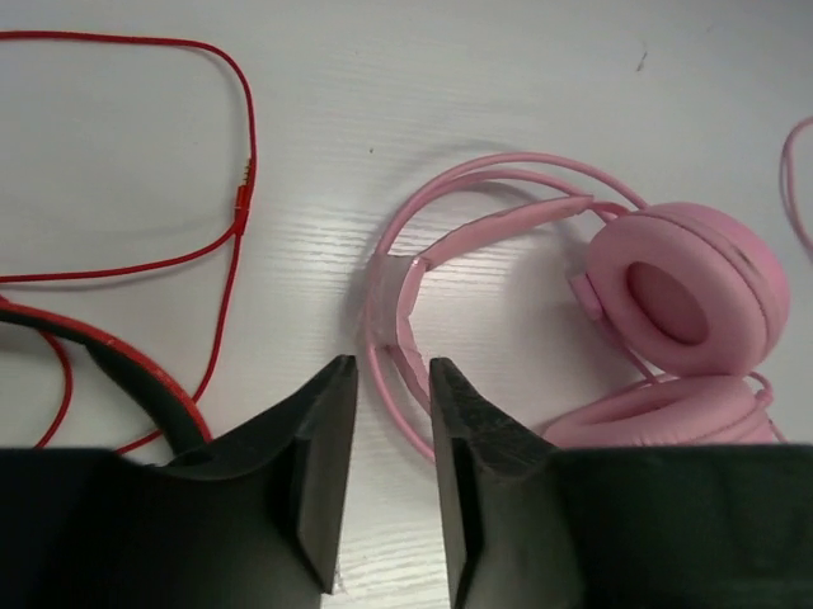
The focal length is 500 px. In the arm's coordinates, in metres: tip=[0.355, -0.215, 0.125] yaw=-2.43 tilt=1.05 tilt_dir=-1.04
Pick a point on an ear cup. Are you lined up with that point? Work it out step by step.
Ear cup: at (701, 409)
Going straight down, the gripper lands at: (330, 371)
Offset right in the image: about 0.147 m
Offset up in the image: about -0.017 m
Image right, in the arm's axes = (cos(yaw), sin(yaw)) = (cos(-2.43), sin(-2.43)) = (-0.757, -0.653)
Image up, in the arm's axes = (-sin(yaw), cos(yaw)) = (0.653, -0.757)
Move = offset right * image right + offset up * image up = 0.147 * (-0.757, -0.653) + (-0.017) * (0.653, -0.757) = (-0.122, -0.083) m
New position = tip + move = (0.355, -0.215) + (-0.122, -0.083) = (0.233, -0.298) m
Length of the move = sqrt((-0.122)^2 + (-0.083)^2) = 0.148 m
Lined up (within 0.02 m)? 0.148 >= 0.02, so no
